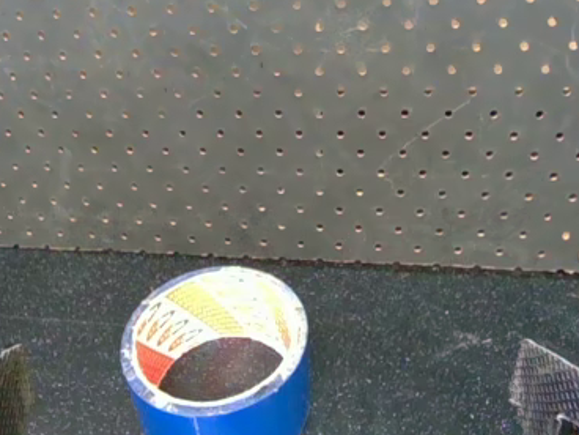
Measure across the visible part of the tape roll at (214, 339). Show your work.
Real size ≈ 8.2 cm
Edge pixels: (123, 368), (309, 368)
Size in pixels = 309 − 123 = 186 px
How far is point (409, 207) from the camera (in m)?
0.328
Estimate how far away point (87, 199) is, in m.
0.369
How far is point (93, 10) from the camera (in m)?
0.319
